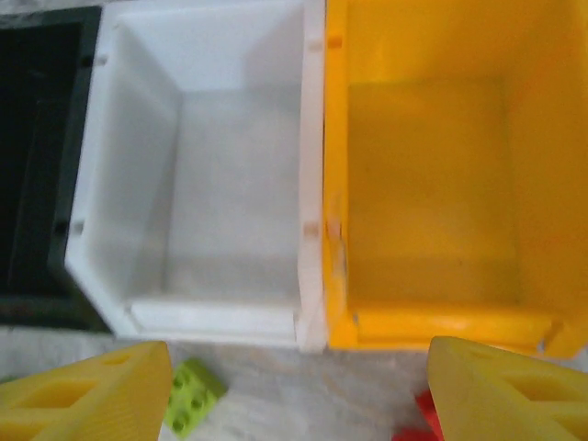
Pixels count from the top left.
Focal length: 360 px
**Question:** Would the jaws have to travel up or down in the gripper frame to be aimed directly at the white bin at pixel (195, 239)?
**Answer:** down

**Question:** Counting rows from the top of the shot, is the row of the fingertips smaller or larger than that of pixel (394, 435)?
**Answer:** smaller

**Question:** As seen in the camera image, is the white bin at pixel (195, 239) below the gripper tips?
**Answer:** no

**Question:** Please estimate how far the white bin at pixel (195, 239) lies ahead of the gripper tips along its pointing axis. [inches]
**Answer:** 5.7

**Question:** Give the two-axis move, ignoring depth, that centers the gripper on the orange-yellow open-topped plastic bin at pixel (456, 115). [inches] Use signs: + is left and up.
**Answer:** -4.1, 1.4

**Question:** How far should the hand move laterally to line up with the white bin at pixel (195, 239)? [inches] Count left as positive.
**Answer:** 2.7

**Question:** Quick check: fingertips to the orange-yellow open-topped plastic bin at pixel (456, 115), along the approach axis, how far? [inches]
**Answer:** 6.6

